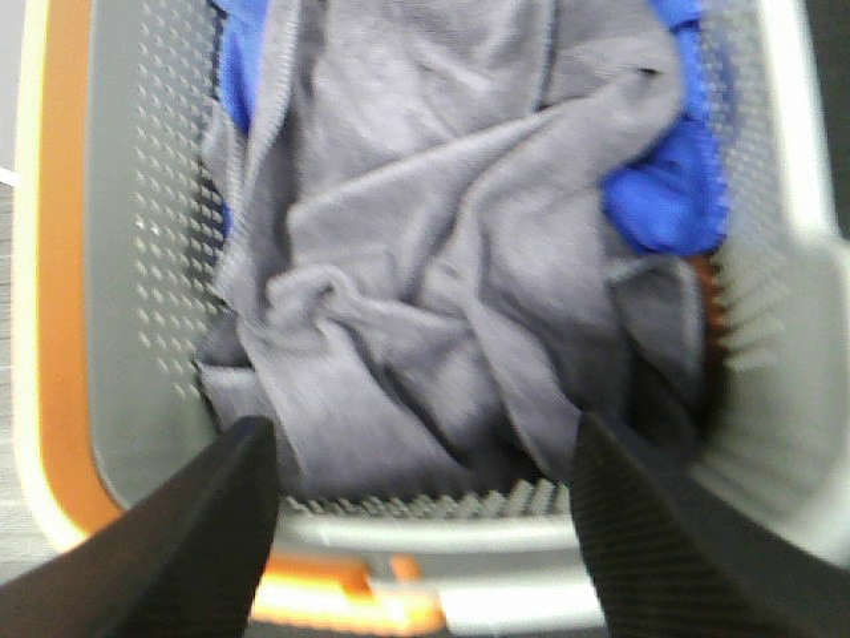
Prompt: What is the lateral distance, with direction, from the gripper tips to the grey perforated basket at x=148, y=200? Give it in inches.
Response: left: 4.6 inches

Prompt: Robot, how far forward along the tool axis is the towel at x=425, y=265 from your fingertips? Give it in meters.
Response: 0.183 meters

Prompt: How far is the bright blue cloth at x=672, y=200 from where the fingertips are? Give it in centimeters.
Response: 20.4 centimeters

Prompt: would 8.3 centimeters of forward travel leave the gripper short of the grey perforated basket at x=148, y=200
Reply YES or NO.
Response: YES

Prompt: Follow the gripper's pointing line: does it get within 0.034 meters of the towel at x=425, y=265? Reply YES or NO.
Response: YES

